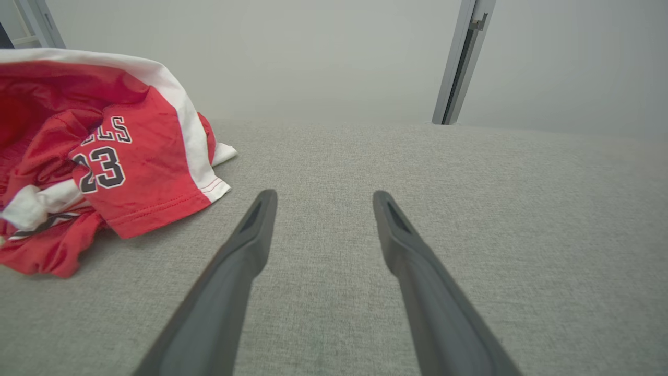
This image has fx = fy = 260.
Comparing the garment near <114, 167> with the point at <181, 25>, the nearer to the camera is the garment near <114, 167>.
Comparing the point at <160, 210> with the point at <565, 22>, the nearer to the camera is the point at <160, 210>.
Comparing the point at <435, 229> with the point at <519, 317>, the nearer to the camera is the point at <519, 317>.
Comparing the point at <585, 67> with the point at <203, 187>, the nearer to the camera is the point at <203, 187>.
